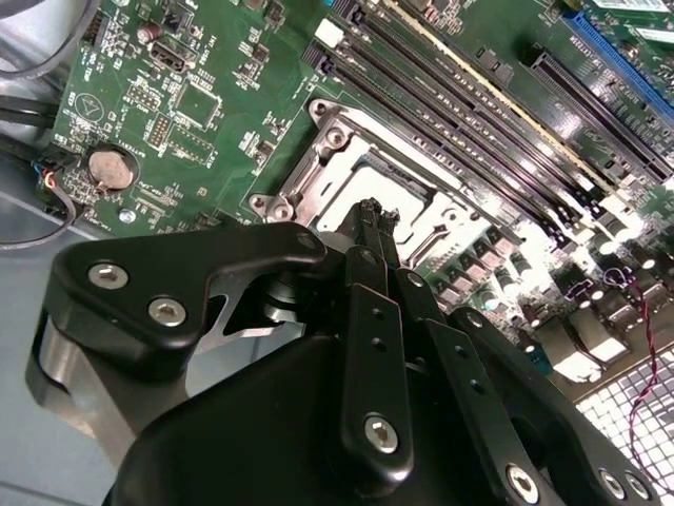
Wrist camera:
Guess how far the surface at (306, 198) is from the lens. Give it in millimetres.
200 millimetres
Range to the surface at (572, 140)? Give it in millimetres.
189 millimetres
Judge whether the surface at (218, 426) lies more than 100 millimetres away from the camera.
no
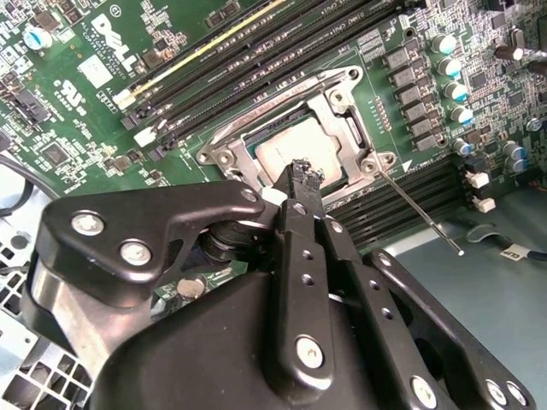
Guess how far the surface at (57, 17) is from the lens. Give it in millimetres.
158 millimetres
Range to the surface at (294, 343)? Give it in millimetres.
67 millimetres
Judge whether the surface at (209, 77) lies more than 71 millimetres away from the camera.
yes
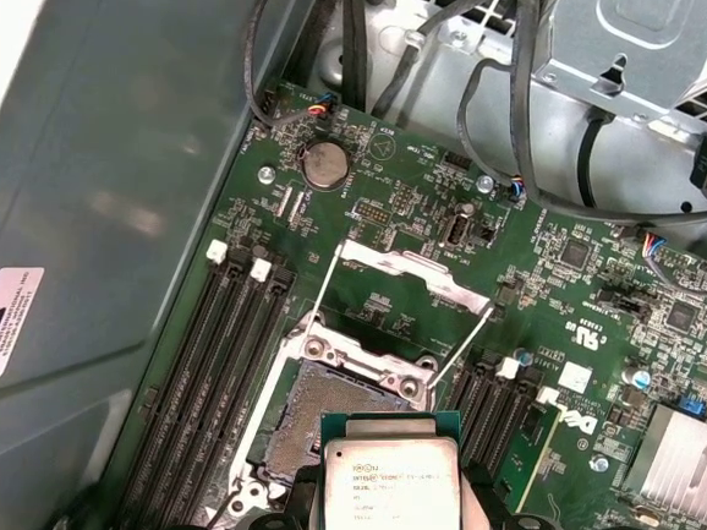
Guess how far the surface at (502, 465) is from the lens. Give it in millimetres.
217 millimetres
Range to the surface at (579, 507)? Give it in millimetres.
222 millimetres
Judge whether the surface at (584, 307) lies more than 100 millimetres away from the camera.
yes
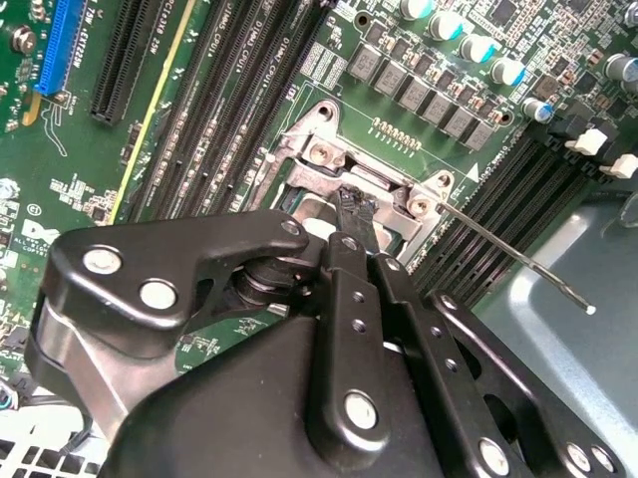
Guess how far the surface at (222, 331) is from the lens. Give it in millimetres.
191 millimetres
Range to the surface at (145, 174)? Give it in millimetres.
146 millimetres
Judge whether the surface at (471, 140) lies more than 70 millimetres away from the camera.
yes
